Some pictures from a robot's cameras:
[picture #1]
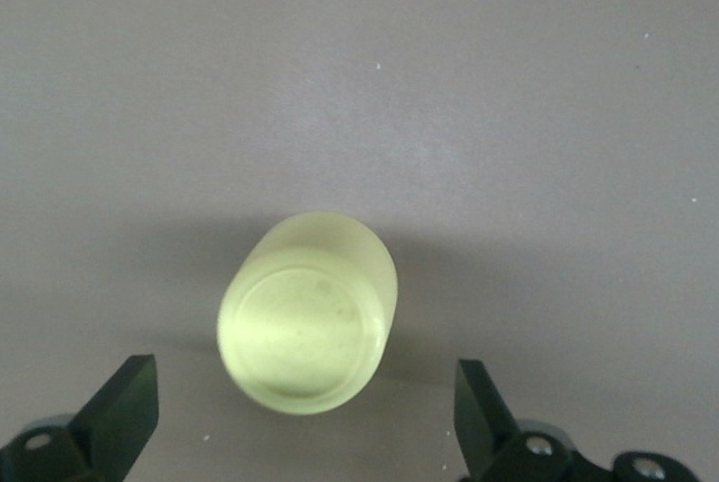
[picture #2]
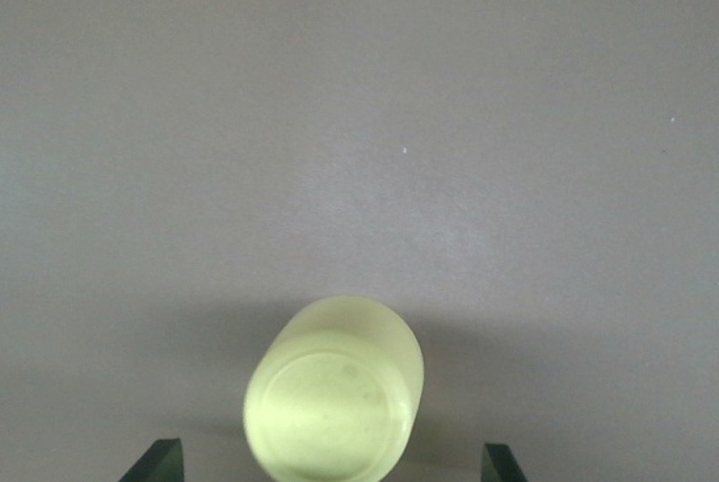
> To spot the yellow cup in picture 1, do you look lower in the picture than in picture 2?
no
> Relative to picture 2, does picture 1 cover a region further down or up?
down
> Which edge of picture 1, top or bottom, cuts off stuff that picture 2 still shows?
top
